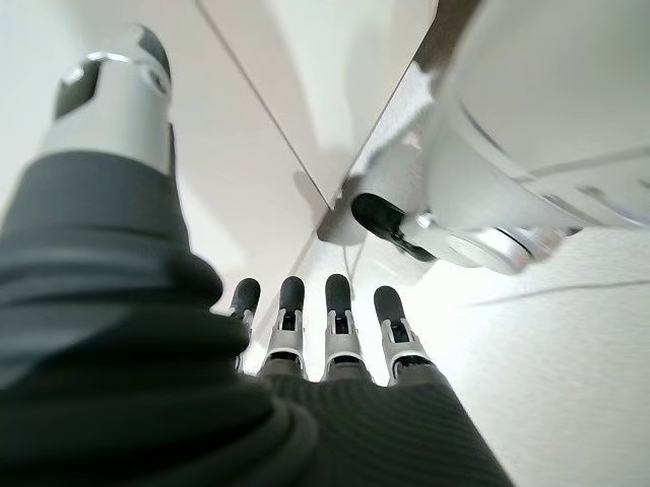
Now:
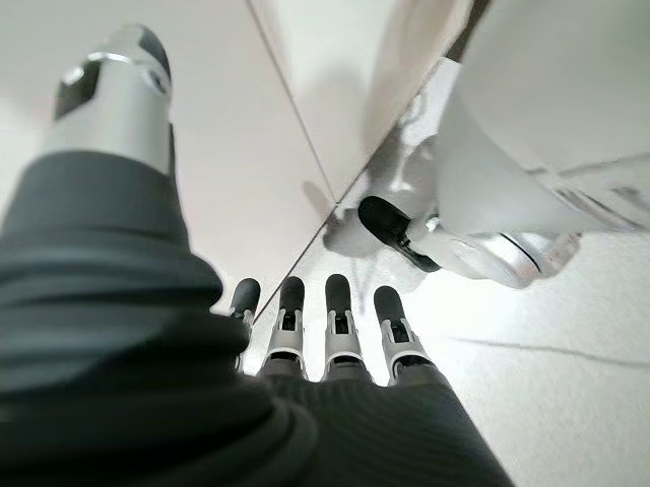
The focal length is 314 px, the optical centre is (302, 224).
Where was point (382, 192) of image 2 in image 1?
[375, 188]
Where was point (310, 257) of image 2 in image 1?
[308, 256]
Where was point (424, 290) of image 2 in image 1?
[422, 283]
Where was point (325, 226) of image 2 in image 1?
[321, 226]
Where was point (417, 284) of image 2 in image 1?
[414, 276]
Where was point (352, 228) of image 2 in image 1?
[348, 226]
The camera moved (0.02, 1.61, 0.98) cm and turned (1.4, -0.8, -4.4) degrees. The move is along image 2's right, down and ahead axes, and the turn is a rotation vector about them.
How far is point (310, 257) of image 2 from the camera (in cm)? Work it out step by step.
Match in image 1: (308, 256)
Lens distortion: small
Without the rotation = (308, 256) rotated by (-1.4, 0.8, 4.4) degrees = (310, 264)
Parallax in y = 264 - 257 = 7 px, too small to triangulate
Estimated depth ≈ 55.1 cm
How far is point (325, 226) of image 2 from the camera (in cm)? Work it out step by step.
Match in image 1: (321, 226)
Lens distortion: small
Without the rotation = (321, 226) rotated by (-1.4, 0.8, 4.4) degrees = (325, 235)
Parallax in y = 235 - 226 = 9 px, too small to triangulate
Estimated depth ≈ 55.7 cm
